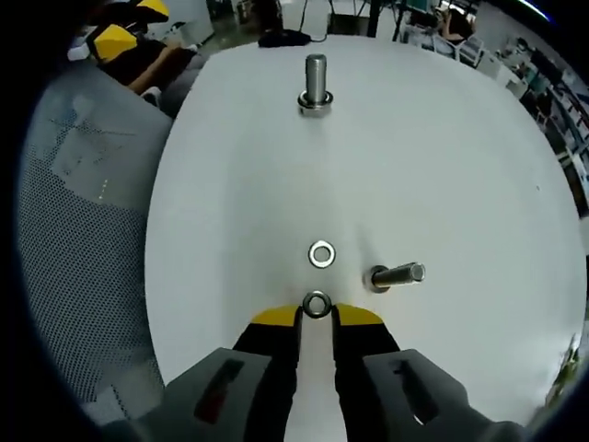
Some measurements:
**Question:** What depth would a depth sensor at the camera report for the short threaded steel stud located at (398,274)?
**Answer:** About 0.086m

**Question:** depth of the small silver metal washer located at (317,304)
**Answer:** About 0.121m

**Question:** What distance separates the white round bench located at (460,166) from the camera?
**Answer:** About 0.164m

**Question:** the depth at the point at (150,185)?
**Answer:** About 0.170m

